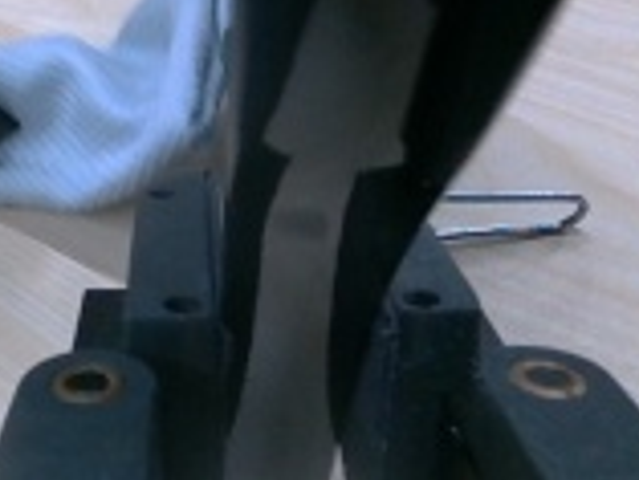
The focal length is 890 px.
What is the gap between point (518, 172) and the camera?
0.232m

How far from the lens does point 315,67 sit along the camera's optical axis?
53mm

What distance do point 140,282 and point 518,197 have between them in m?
0.160

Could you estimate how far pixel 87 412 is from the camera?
67 mm

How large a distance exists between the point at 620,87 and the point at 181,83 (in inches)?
4.61

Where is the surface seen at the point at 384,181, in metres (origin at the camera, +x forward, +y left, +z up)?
(0.062, -0.004, 0.004)

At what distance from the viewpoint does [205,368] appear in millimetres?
78

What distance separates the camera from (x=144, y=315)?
7.6 centimetres

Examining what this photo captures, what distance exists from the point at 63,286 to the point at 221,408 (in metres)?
0.151

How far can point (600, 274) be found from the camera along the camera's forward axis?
0.702ft

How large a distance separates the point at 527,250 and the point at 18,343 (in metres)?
0.125

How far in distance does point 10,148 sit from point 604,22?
6.72 inches

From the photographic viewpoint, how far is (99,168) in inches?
8.89

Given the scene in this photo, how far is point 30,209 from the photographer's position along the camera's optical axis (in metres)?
0.236

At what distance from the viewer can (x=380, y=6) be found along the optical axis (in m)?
0.049

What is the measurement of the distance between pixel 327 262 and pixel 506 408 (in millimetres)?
18

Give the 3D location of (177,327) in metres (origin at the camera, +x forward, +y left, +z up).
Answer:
(0.076, 0.013, -0.008)

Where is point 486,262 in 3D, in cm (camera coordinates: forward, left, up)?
(21.8, -3.8, -0.5)
